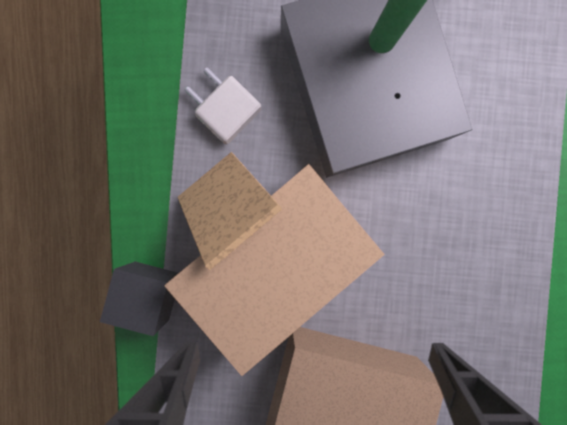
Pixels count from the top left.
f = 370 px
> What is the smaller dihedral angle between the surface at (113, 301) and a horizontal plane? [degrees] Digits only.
0
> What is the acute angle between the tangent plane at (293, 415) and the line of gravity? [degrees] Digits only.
90
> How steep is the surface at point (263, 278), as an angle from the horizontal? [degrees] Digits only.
0
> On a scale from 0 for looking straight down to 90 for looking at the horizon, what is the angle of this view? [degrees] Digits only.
1
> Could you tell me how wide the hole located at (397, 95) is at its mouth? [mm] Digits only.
4
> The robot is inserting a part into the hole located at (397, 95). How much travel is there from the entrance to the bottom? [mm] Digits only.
4
